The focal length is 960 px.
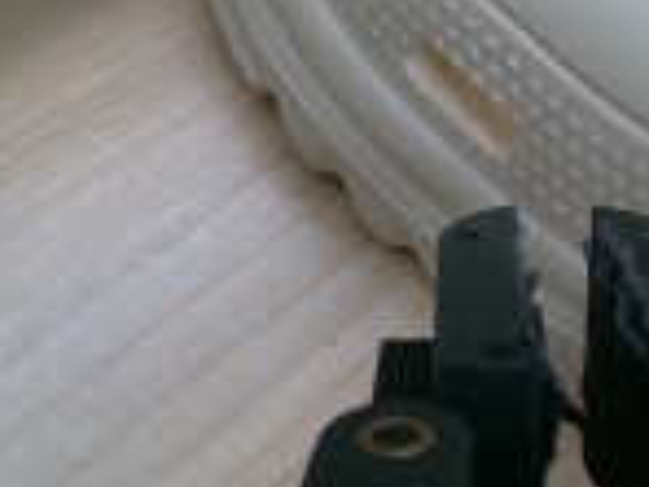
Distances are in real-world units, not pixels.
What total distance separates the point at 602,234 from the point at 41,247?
0.265 ft

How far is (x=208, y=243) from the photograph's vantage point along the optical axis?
0.483 ft

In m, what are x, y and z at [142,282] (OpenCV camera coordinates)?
(-0.026, 0.006, 0.144)

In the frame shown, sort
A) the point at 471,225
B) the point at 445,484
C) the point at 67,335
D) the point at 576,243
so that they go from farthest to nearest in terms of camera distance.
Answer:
the point at 67,335 > the point at 576,243 > the point at 471,225 > the point at 445,484

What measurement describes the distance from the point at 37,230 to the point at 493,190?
66mm

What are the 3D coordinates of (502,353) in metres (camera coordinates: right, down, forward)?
(0.014, 0.009, 0.076)

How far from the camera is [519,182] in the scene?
0.402 feet

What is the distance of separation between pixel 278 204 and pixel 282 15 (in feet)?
0.095

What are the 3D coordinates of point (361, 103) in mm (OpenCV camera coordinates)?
(6, -19, 133)

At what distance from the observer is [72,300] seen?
0.141 meters

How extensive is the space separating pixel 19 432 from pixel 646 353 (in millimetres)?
90

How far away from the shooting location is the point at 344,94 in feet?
0.443

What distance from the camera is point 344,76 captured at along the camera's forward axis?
0.438ft

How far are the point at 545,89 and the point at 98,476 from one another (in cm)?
7.9

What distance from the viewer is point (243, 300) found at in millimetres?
145

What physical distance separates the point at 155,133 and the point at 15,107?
0.020 m

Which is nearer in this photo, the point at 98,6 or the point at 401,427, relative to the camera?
the point at 401,427

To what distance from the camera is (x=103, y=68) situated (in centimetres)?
15.3

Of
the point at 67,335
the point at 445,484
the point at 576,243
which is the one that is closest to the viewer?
the point at 445,484

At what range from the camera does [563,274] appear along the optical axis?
0.113m

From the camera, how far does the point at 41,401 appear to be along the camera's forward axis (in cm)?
13.6

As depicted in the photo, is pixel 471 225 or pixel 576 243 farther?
pixel 576 243
